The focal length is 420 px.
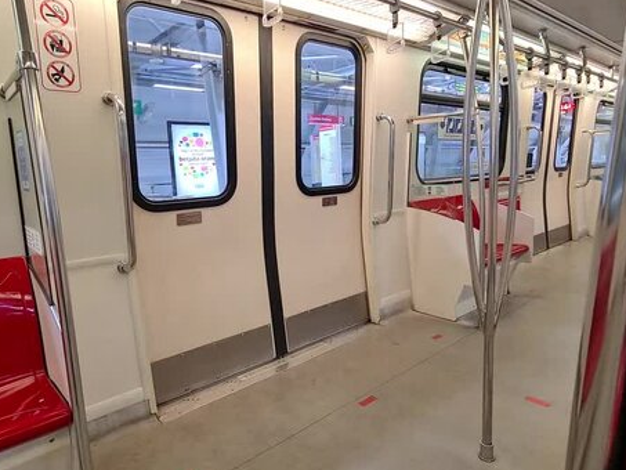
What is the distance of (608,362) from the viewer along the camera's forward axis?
295mm

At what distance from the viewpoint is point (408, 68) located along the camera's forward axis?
135 inches

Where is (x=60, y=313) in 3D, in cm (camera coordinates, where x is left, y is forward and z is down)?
(74, 121, 23)

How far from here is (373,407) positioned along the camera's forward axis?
2.33m

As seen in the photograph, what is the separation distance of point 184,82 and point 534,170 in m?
4.91

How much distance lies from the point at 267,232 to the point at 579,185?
212 inches

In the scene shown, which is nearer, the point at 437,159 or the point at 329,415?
the point at 329,415

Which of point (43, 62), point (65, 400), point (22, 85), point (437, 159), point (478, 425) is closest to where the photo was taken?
point (22, 85)

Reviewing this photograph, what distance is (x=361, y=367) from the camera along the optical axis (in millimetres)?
2788

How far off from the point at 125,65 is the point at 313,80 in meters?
1.35

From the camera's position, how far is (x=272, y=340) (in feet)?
9.55

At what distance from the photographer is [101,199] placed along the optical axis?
2.00m

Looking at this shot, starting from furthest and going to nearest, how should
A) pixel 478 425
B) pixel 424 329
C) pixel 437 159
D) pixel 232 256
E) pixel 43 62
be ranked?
1. pixel 437 159
2. pixel 424 329
3. pixel 232 256
4. pixel 478 425
5. pixel 43 62

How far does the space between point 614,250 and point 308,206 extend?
2810mm

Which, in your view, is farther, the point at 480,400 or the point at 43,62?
the point at 480,400

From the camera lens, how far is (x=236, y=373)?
8.88ft

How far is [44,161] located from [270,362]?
6.84 ft

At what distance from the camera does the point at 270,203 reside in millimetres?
2842

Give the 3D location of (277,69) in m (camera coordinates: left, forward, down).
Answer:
(0.23, 2.70, -1.06)

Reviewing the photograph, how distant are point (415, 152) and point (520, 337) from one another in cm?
169

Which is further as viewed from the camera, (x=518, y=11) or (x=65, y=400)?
(x=518, y=11)

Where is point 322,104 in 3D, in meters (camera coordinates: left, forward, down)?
(-0.07, 3.13, -0.97)

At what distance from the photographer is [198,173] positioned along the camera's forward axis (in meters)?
2.52
